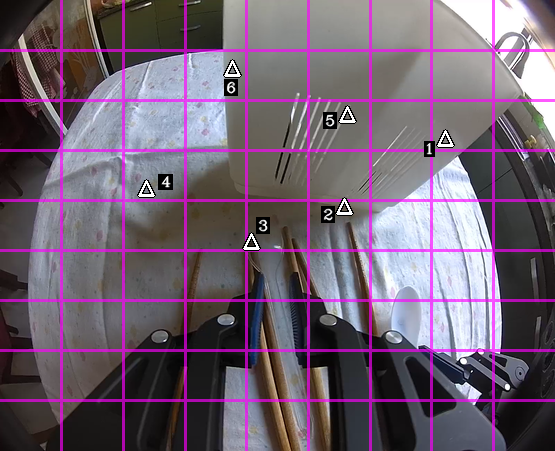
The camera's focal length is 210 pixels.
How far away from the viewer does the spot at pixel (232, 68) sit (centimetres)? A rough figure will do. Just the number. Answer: 6
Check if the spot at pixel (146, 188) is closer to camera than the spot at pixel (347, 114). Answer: no
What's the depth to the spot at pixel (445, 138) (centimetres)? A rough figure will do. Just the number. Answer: 8
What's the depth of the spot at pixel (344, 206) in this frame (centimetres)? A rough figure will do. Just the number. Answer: 16
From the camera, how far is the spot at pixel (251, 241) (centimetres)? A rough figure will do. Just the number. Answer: 15
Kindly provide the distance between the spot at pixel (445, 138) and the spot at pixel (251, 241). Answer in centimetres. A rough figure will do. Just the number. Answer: 14
